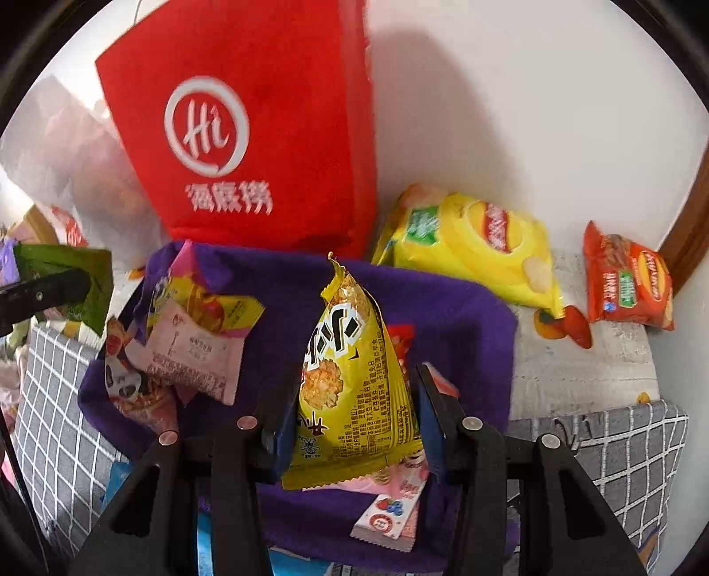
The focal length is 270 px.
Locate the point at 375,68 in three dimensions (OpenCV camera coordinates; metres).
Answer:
(0.014, -0.218, 0.186)

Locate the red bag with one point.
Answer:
(248, 132)

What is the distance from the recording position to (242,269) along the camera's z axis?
24.1cm

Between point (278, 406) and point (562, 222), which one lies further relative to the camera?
point (562, 222)

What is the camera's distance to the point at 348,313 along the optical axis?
0.08m

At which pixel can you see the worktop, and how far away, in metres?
(575, 367), 0.192 metres

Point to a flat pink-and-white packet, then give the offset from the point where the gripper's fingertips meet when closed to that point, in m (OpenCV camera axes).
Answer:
(390, 519), offset (0.017, 0.092, -0.007)

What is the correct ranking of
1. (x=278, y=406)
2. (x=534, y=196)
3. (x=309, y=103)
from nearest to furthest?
1. (x=278, y=406)
2. (x=309, y=103)
3. (x=534, y=196)

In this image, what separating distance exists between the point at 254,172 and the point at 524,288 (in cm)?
24.1

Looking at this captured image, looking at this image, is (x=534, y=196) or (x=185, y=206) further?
(x=534, y=196)

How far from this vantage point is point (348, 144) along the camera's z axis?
0.14 metres

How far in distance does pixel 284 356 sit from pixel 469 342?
0.466 feet

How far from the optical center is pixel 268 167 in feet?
0.55

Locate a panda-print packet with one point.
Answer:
[126,383]

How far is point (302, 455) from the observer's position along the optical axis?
88 millimetres

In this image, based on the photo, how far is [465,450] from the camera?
0.219ft

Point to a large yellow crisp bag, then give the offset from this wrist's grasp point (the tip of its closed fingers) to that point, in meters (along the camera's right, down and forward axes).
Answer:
(469, 252), offset (0.092, -0.078, 0.089)

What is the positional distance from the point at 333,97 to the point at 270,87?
4.0 cm

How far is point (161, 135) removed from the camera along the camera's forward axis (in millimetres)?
148

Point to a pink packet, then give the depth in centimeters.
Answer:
(195,350), 16.3 centimeters

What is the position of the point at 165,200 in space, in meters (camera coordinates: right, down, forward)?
(-0.196, -0.102, 0.210)

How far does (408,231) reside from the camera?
224 millimetres

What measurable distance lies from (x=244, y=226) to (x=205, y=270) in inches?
2.87
